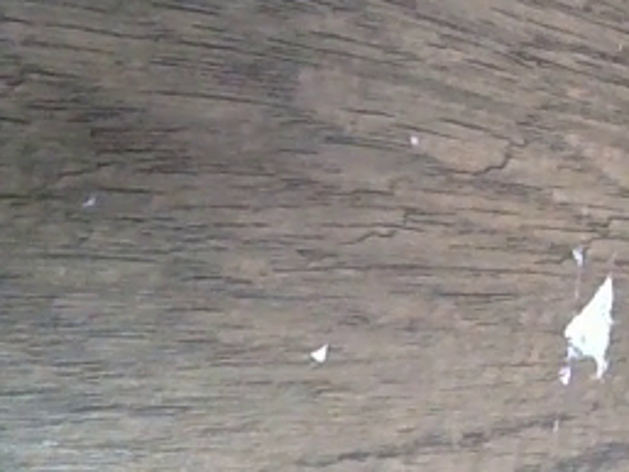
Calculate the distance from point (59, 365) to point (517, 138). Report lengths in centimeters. About 8.8 cm.
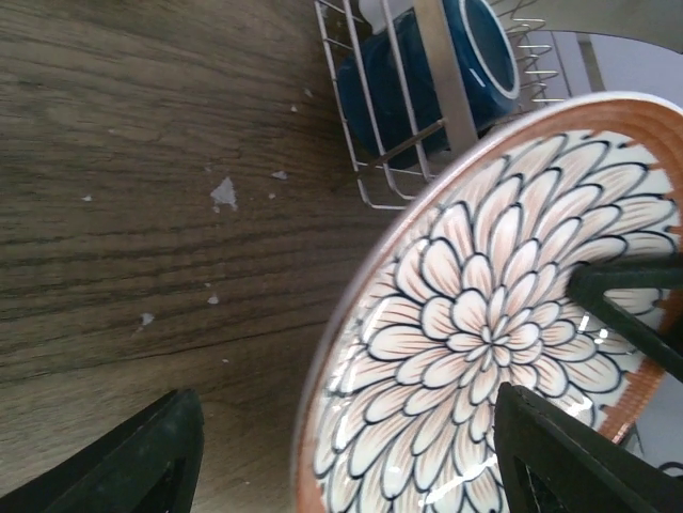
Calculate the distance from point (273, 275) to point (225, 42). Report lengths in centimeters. About 14.4 cm.
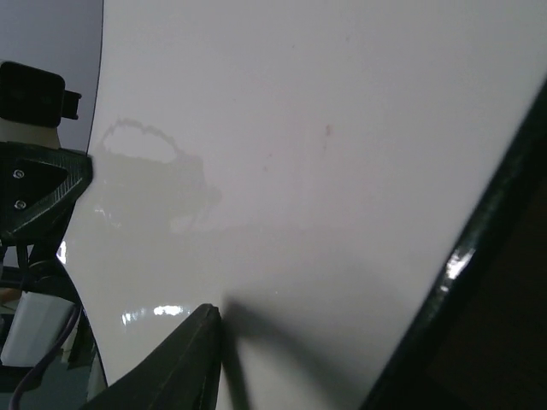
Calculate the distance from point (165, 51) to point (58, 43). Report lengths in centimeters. About 54.0 cm.
